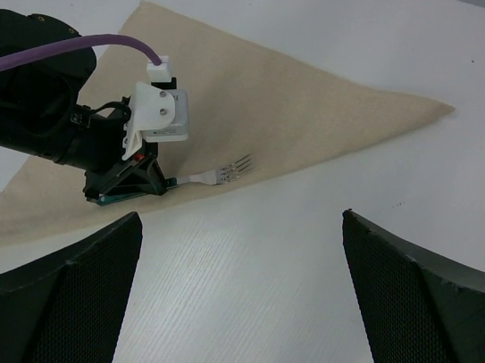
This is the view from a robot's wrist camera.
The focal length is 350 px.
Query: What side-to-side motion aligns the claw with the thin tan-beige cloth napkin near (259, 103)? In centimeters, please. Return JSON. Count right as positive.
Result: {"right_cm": 2.3}
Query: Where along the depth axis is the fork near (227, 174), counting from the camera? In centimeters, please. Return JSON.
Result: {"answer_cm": 43.9}
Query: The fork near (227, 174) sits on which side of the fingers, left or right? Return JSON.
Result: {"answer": "left"}
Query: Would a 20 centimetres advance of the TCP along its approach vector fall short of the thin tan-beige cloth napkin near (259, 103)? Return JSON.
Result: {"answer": true}
